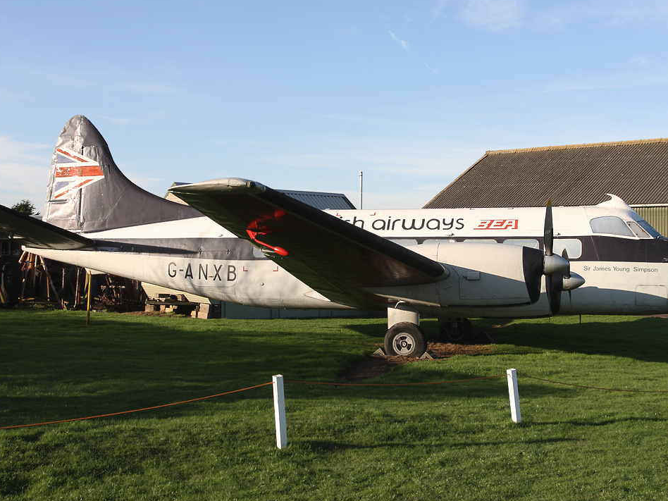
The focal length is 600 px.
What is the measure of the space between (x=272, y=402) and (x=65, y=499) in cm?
373

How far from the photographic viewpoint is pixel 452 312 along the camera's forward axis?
1305cm

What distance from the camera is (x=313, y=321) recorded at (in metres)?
21.7

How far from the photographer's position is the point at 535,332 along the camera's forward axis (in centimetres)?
1874

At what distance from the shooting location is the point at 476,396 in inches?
377

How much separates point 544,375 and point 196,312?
49.0 ft

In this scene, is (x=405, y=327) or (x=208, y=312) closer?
(x=405, y=327)

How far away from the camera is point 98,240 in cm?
1601

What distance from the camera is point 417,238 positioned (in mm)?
14612

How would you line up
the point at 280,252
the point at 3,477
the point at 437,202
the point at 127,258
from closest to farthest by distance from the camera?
the point at 3,477
the point at 280,252
the point at 127,258
the point at 437,202

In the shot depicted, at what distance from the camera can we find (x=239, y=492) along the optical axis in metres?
5.80

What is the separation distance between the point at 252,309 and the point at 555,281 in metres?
13.4

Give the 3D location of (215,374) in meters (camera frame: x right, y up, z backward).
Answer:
(-2.20, -2.31, -11.24)

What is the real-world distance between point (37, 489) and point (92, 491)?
1.73ft

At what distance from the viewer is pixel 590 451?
6965 mm

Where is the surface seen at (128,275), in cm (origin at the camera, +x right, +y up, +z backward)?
(-543, -67, -1603)

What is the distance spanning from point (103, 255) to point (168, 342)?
286 centimetres

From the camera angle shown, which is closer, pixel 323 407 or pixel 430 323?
pixel 323 407

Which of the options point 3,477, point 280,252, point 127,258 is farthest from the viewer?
point 127,258

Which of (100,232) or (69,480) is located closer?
(69,480)

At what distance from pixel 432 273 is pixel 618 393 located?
396 centimetres

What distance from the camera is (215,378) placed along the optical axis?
35.7 ft

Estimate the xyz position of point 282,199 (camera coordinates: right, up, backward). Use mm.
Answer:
(-738, 736, -8590)
